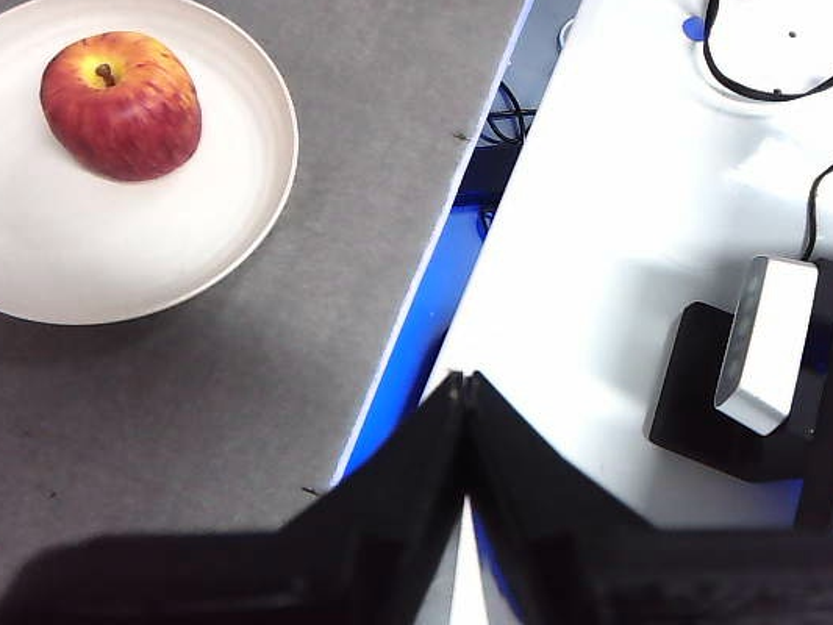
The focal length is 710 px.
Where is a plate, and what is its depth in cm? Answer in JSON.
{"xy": [63, 242], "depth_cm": 37.8}
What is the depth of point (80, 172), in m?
0.394
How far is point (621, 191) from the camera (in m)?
0.518
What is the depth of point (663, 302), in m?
0.493
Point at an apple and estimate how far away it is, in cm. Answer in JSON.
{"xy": [117, 97], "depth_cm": 36.7}
